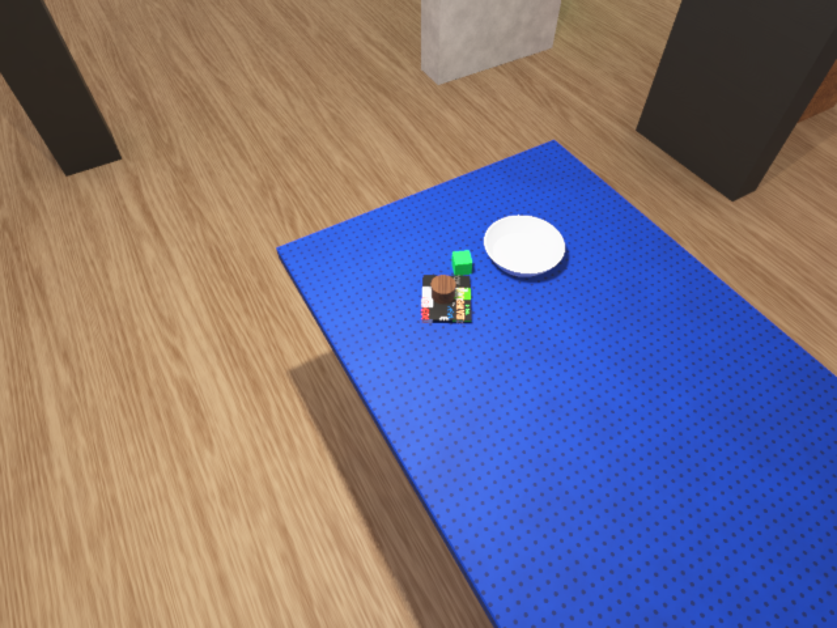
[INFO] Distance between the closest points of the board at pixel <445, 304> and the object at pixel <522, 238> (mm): 43
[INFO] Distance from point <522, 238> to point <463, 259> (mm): 125
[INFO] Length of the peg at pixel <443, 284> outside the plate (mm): 25
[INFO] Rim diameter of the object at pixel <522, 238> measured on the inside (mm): 121
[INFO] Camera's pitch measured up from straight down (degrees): 37
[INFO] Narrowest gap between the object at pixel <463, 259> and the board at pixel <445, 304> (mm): 6
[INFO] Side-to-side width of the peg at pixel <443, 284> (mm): 37
